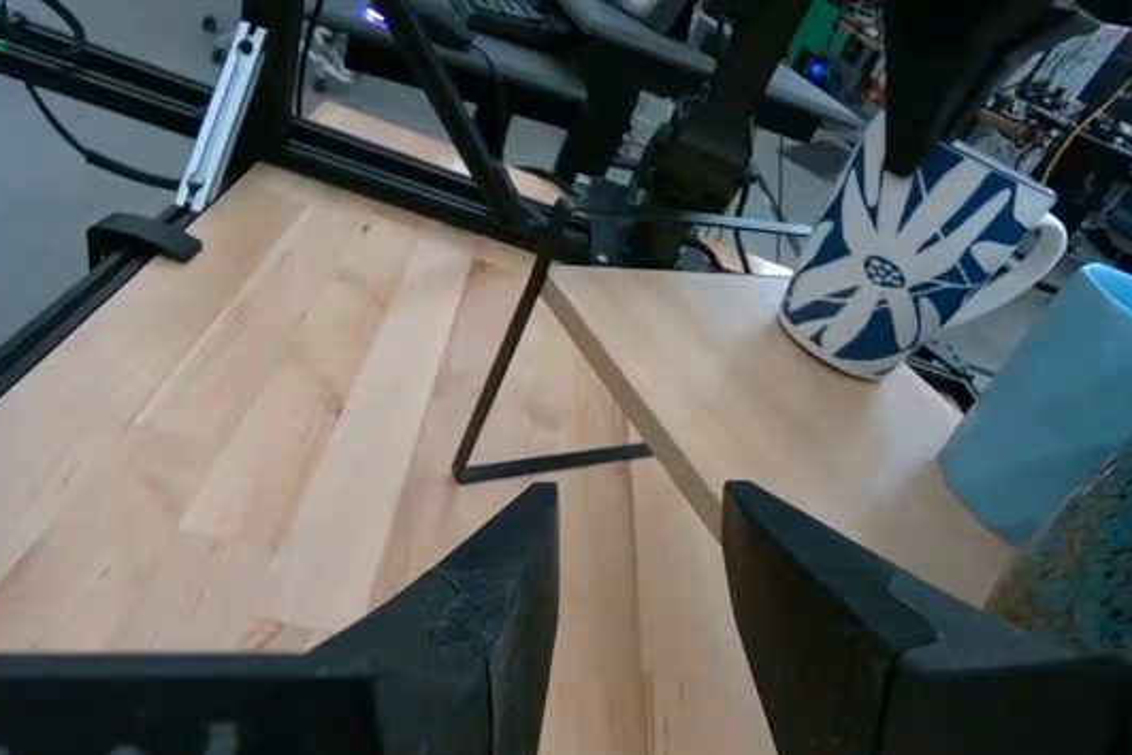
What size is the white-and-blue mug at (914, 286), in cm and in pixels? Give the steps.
Real size ~ 10.7 cm
Edge pixels: (867, 377), (983, 156)
Apparent size = sqrt((983 - 867)**2 + (377 - 156)**2) = 250 px
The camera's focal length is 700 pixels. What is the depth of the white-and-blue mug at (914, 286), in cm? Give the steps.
Depth = focal length * real size / apparent size = 700 * 10.7 / 250 = 30.0 cm
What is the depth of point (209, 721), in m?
0.036
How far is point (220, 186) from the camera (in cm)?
53.0
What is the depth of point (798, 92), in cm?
101.2
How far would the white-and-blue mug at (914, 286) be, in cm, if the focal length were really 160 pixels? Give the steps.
Depth = focal length * real size / apparent size = 160 * 10.7 / 250 = 6.8 cm
